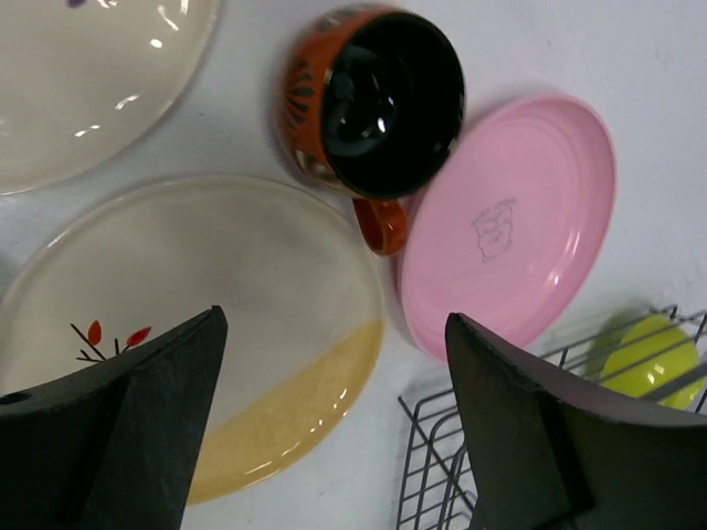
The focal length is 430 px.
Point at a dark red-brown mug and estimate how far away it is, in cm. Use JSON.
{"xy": [376, 105], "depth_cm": 21.1}
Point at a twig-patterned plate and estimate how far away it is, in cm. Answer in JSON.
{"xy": [256, 293], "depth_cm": 24.0}
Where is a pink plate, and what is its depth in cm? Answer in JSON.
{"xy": [514, 221], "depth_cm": 32.2}
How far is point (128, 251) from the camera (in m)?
0.199
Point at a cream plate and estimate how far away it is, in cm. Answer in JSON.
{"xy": [88, 77], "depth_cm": 16.7}
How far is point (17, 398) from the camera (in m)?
0.077
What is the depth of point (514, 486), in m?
0.087
